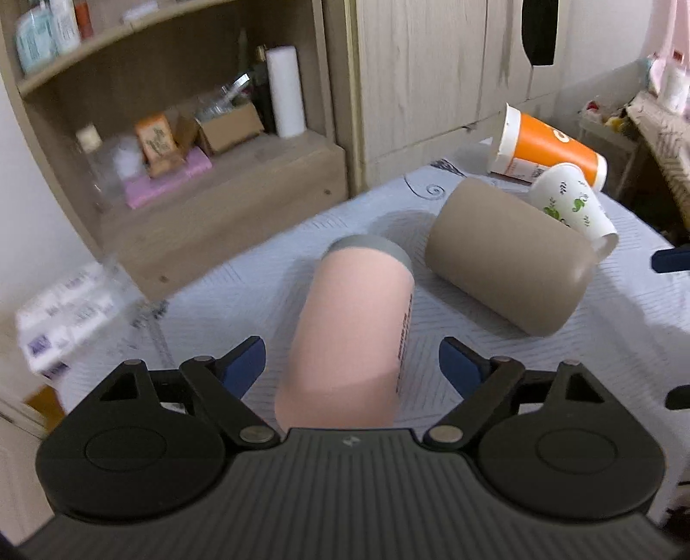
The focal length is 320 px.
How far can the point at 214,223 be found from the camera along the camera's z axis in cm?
50.3

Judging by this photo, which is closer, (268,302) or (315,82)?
(268,302)

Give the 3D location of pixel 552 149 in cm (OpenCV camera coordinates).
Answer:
(21.3, -12.2, 27.2)

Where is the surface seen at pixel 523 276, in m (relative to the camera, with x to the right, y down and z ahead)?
(0.102, 0.006, 0.168)

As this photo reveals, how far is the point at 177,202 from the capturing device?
481 mm

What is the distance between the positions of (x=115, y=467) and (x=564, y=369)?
0.388 ft

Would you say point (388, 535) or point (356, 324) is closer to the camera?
point (388, 535)

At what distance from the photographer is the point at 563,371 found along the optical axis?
0.256 feet

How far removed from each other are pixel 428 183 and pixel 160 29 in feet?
2.07

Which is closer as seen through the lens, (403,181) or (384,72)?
(403,181)

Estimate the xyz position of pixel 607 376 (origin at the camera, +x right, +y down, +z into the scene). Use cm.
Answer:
(19.0, 8.1, 16.8)

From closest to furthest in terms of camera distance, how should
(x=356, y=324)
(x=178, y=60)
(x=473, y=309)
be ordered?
(x=356, y=324)
(x=473, y=309)
(x=178, y=60)

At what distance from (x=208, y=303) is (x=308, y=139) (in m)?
0.46

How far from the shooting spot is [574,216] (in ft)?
0.72

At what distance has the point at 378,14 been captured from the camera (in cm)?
40.2

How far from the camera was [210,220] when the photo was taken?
496mm

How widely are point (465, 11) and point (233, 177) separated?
1.926ft

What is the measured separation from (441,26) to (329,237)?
20.88 inches

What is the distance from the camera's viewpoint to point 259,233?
0.58 meters

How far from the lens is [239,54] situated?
582 mm

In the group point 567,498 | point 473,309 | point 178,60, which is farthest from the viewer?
point 178,60

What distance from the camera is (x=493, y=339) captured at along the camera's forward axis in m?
0.20

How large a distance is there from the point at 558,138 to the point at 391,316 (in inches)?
11.23
